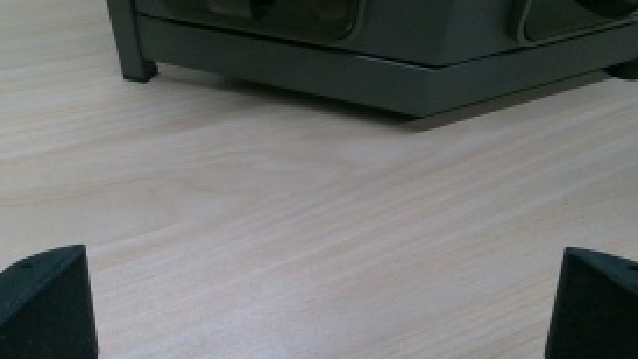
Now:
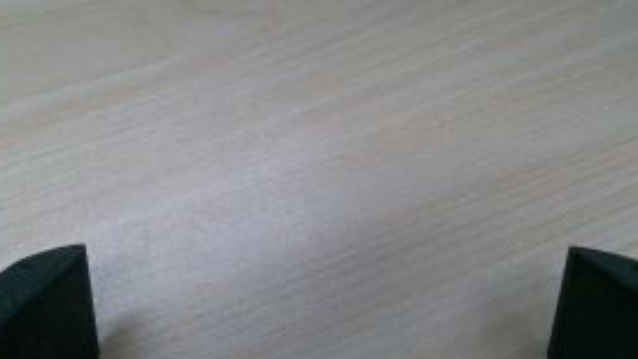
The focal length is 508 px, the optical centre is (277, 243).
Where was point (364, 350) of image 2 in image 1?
[352, 317]
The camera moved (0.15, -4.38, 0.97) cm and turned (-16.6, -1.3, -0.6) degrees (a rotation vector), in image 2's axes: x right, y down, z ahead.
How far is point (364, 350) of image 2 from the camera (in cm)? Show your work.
Match in image 1: (352, 317)
Lens distortion: small
With the camera's turn undone = (352, 317) rotated by (16.6, 1.3, 0.6) degrees = (364, 170)
Parallax in y = 170 − 350 = -180 px
Pixels from centre = 170 − 243 = -73 px
Depth = (focal length × move down − pixels from centre × move ahead) / parallax = (508 × (-4.38) − (-73) × 0.97) / (-180) = (-2225.04 − (-70.81)) / (-180) = -2154.23 / (-180) = 12.0 cm
